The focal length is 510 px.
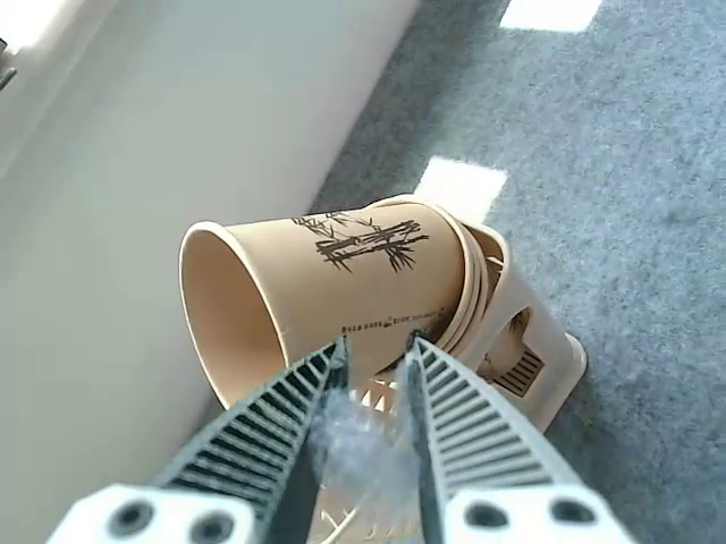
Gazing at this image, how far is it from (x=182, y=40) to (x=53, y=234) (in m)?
0.168

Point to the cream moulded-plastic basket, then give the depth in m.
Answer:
(553, 360), 0.281 m

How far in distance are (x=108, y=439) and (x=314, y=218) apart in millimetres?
356

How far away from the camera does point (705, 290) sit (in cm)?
29.6

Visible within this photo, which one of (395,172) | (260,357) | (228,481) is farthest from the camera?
(395,172)

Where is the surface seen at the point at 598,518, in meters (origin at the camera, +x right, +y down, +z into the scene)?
(0.033, 0.035, 0.072)

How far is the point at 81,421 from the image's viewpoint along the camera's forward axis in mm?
406

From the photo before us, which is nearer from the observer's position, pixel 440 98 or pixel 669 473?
pixel 669 473

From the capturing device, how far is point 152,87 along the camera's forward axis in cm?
37.5

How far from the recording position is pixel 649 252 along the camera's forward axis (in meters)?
0.320

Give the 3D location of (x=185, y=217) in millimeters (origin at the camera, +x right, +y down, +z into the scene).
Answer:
(-146, -45, 422)

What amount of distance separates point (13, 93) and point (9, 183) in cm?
6.0

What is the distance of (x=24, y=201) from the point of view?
1.099ft

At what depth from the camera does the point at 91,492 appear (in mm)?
428

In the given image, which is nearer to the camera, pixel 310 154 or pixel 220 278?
pixel 220 278

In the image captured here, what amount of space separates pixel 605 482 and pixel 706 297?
0.120 m

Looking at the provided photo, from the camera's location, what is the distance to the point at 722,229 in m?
0.303

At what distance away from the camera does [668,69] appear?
0.360m
